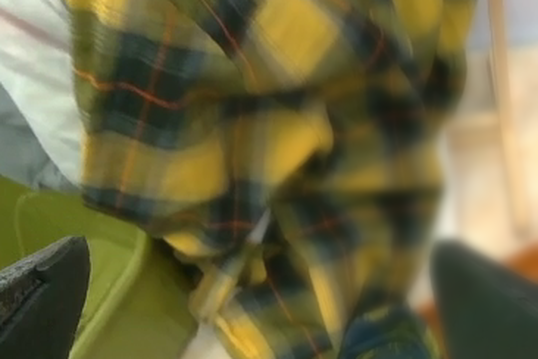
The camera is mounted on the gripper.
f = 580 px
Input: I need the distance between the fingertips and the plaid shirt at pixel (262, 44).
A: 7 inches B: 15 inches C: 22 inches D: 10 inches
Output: D
